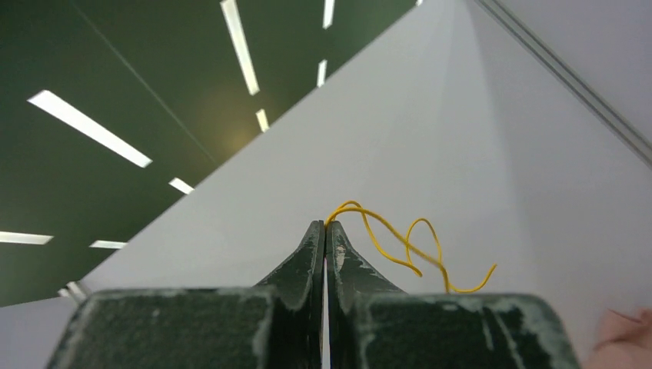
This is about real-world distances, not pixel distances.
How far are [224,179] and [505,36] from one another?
2.740ft

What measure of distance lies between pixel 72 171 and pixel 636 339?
6.238 feet

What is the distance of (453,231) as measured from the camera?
0.78 m

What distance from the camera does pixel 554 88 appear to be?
87.5cm

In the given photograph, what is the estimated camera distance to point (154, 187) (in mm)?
1709

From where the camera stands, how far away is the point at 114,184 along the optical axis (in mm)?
1532

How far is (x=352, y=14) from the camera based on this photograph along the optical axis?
1835 mm

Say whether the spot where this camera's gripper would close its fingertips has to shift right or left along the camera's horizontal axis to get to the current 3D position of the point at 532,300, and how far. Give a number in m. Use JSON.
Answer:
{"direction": "right", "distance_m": 0.022}

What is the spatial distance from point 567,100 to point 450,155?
0.36 metres

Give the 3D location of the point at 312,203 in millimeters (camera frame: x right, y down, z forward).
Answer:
(-44, 41, 777)

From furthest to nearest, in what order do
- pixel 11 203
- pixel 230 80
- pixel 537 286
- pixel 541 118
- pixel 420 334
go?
pixel 230 80
pixel 11 203
pixel 541 118
pixel 537 286
pixel 420 334

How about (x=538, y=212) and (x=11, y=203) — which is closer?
(x=538, y=212)

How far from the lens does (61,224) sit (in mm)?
1442

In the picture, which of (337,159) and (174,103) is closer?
(337,159)

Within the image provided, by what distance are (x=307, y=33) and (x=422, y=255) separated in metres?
1.41

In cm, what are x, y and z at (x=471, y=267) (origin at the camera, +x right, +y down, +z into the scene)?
(32.6, 19.1, 76.9)

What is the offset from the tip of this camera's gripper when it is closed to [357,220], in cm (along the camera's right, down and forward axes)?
(6.4, 6.2, 63.0)

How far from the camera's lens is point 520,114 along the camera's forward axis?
2.803 feet

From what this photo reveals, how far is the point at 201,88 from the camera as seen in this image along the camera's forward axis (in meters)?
1.56

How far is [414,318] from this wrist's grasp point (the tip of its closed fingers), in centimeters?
11.8

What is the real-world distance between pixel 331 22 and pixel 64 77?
123.9 centimetres

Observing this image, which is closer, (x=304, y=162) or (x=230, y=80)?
(x=304, y=162)

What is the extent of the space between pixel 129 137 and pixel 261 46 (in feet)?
2.44

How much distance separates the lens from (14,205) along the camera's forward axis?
1.28 meters

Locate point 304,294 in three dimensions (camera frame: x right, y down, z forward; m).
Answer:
(-0.006, 0.023, 0.071)

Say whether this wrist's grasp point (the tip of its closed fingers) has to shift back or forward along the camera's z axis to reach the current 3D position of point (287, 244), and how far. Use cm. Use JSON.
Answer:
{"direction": "forward", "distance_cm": 60.5}

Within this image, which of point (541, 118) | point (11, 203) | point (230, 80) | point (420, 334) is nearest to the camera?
point (420, 334)
